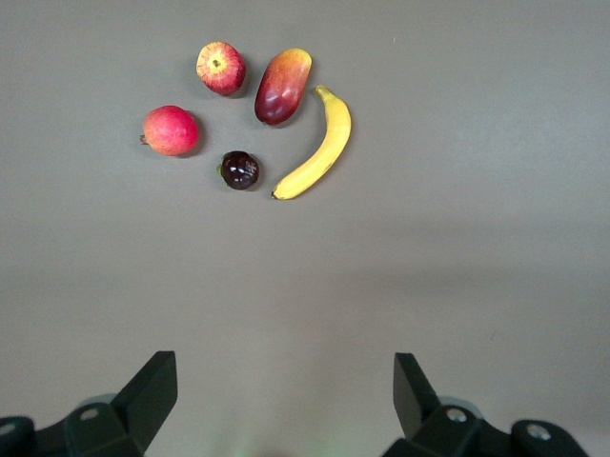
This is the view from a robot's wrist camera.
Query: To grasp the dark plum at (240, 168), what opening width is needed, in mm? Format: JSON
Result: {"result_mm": 56}
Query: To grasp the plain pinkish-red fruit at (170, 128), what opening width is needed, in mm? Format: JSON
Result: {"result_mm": 79}
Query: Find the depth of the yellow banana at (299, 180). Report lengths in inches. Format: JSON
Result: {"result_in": 22.8}
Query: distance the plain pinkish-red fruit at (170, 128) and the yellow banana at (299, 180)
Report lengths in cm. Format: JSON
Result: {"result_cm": 20.7}
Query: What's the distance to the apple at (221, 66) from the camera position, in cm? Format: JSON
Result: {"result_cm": 53.0}
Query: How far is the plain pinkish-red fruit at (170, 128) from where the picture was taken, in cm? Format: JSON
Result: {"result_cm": 54.2}
